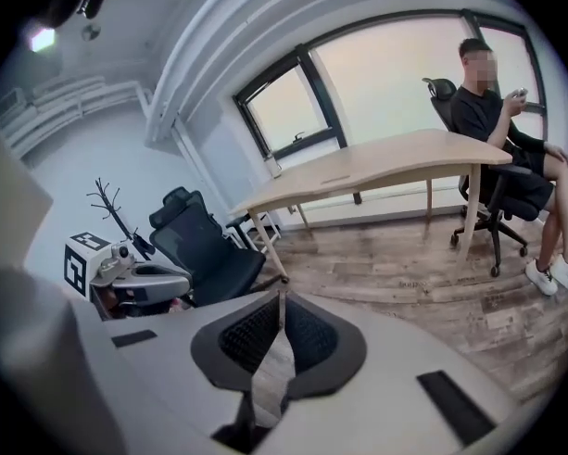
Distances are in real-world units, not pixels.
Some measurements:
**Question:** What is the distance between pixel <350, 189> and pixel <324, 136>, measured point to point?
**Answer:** About 41.1 in, straight-line.

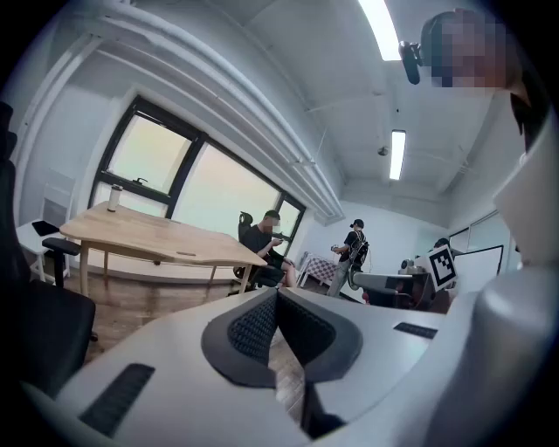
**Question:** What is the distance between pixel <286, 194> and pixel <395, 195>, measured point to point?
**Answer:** About 107.9 in, straight-line.

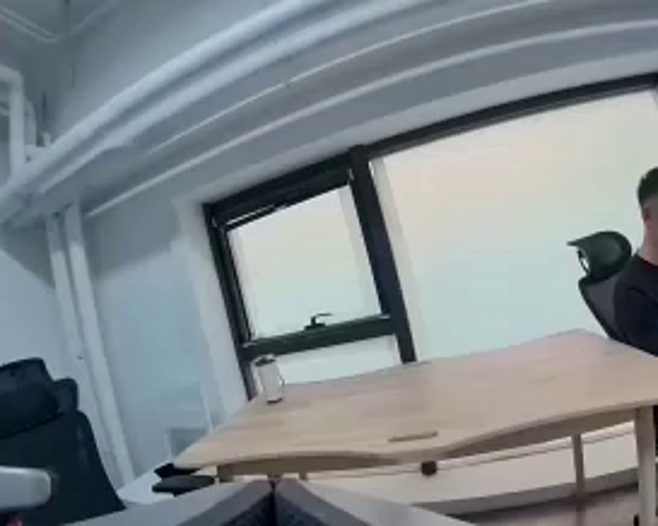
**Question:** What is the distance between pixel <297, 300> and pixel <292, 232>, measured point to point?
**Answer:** About 14.2 in, straight-line.

